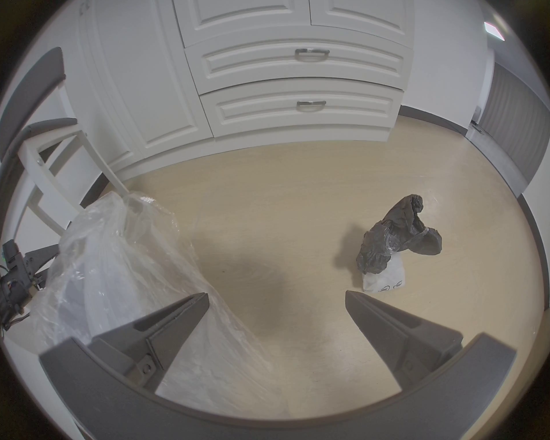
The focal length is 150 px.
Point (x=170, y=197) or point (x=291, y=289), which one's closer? Point (x=291, y=289), it seems.
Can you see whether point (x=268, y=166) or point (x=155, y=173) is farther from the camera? It would be point (x=155, y=173).
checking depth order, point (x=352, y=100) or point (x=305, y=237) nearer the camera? Going with point (x=305, y=237).
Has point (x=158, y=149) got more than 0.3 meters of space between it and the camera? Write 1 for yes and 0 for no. 1
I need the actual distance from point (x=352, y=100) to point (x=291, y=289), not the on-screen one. It comes to 0.658 meters.
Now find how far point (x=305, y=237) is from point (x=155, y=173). About 0.784 meters, straight-line.
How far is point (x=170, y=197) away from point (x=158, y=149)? approx 0.297 meters
